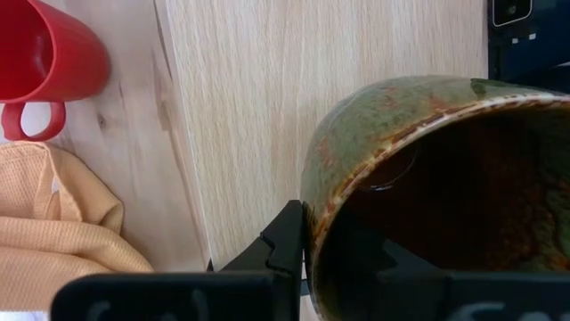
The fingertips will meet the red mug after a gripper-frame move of 18.6 cm to the left, 5.6 cm up and 13.2 cm forward.
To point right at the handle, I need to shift 23.2 cm to the left and 1.6 cm up.
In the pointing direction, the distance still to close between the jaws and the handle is 13.3 cm.
